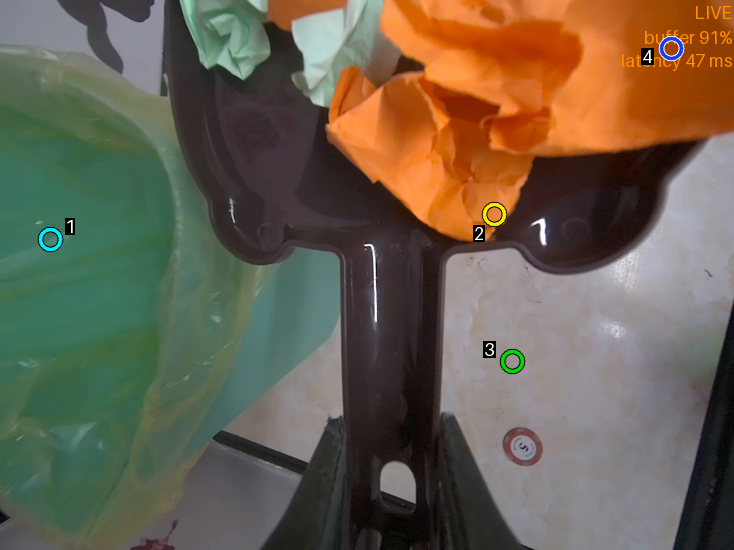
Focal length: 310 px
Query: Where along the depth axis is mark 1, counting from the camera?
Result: ~262 mm
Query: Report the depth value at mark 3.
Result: ~337 mm
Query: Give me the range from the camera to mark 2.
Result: ~69 mm
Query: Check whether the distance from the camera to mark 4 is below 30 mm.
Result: No
